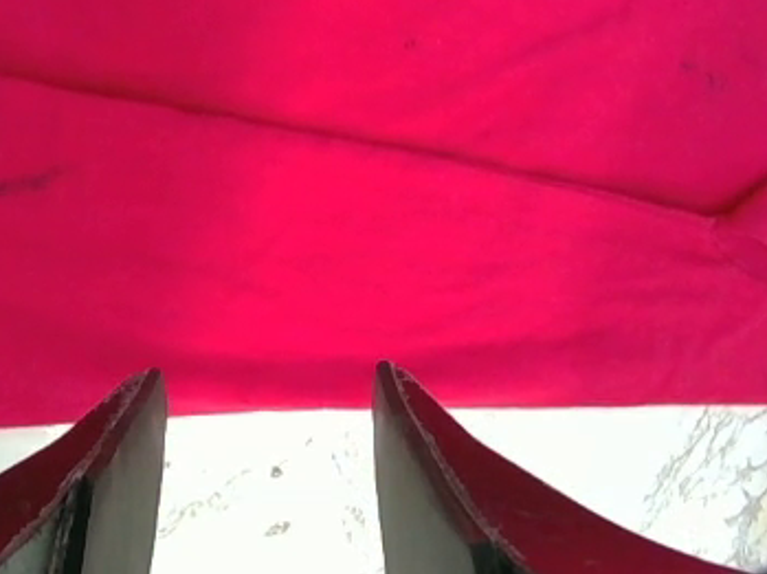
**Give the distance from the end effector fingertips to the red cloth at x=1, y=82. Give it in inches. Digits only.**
5.0

